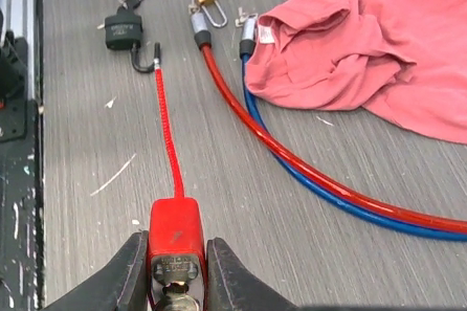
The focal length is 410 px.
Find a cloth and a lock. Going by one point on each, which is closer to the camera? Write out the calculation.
Cloth: at (410, 34), depth ≈ 54.5 cm
Lock: at (124, 30), depth ≈ 60.9 cm
Compare the depths: 54.5 < 60.9
Closer to the camera: cloth
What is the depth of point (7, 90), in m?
0.589
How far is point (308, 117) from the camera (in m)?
0.528
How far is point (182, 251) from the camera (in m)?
0.124
